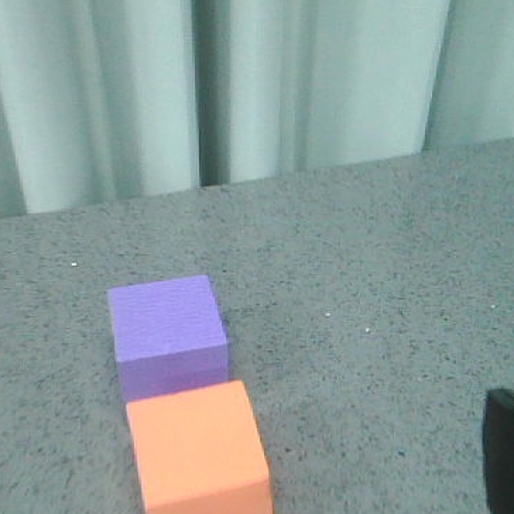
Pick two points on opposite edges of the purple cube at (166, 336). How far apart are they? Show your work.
Real size ≈ 6.0 cm
Opposite edges: (115, 345), (224, 327)
Size in the image = √((224 − 115)² + (345 − 327)²) = 110 px
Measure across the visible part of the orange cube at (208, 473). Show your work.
Real size ≈ 5.7 cm
Opposite edges: (141, 488), (266, 462)
Size in the image = √((266 − 141)² + (488 − 462)²) = 128 px
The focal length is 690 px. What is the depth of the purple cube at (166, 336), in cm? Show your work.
Depth = focal length × real size / size in the image = 690 × 6.0 / 110 = 37.6 cm
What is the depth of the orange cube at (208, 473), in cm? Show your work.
Depth = focal length × real size / size in the image = 690 × 5.7 / 128 = 30.7 cm
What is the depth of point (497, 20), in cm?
59.9
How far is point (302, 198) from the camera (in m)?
0.579
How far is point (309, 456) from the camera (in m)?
0.390
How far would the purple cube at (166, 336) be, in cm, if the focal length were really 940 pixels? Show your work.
Depth = focal length × real size / size in the image = 940 × 6.0 / 110 = 51.3 cm
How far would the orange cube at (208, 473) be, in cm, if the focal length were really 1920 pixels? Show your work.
Depth = focal length × real size / size in the image = 1920 × 5.7 / 128 = 85.5 cm
